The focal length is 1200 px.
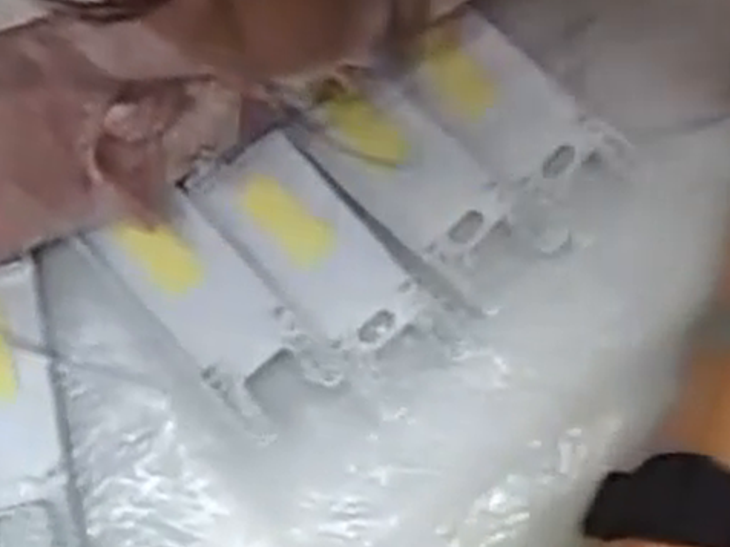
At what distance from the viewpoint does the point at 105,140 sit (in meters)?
0.35

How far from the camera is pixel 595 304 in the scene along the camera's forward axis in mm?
419

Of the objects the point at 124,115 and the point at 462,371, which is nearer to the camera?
the point at 124,115

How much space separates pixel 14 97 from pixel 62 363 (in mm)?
99

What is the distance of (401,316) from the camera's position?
1.339 feet

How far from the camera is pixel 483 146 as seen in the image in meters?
0.42

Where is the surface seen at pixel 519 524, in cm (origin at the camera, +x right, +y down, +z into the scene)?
(5.1, 8.4, 40.6)

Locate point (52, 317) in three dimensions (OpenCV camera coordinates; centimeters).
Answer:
(-10.4, 1.5, 39.6)

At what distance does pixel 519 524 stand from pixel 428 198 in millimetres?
114

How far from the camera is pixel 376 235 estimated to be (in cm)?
41.0

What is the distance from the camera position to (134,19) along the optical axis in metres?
0.32

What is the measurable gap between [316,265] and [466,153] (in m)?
0.07

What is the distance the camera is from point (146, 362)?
39.6cm

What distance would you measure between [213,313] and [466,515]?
0.11 m

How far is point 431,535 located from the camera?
402 mm

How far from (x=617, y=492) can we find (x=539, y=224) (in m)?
0.11

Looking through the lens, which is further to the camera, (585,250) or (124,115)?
(585,250)

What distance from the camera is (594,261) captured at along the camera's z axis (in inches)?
16.55

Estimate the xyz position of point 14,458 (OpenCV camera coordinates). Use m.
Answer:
(-0.115, 0.061, 0.390)

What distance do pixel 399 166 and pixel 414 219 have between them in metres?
0.02
